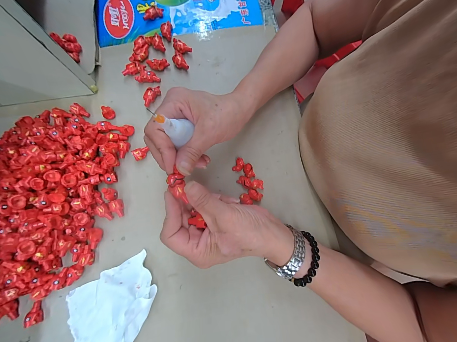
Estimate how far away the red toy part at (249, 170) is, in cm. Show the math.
Endpoints: (246, 163), (251, 178)
Actual span ~ 2.2 cm
Span in the image = sqrt((251 - 246)**2 + (178 - 163)**2) = 16 px
Focal length ~ 190 px
Depth = focal length * actual span / span in the image = 190 * 2.2 / 16 = 26.1 cm
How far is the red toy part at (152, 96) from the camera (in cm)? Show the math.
Endpoints: (159, 86), (144, 102)
Actual span ~ 3.5 cm
Span in the image = sqrt((159 - 144)**2 + (102 - 86)**2) = 22 px
Depth = focal length * actual span / span in the image = 190 * 3.5 / 22 = 30.2 cm
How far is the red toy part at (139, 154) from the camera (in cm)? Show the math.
Endpoints: (132, 155), (149, 149)
Actual span ~ 2.6 cm
Span in the image = sqrt((149 - 132)**2 + (155 - 149)**2) = 18 px
Depth = focal length * actual span / span in the image = 190 * 2.6 / 18 = 27.4 cm
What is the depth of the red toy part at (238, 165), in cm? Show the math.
Endpoints: (242, 158), (236, 171)
Actual span ~ 2.2 cm
Span in the image = sqrt((242 - 236)**2 + (171 - 158)**2) = 14 px
Depth = focal length * actual span / span in the image = 190 * 2.2 / 14 = 29.9 cm
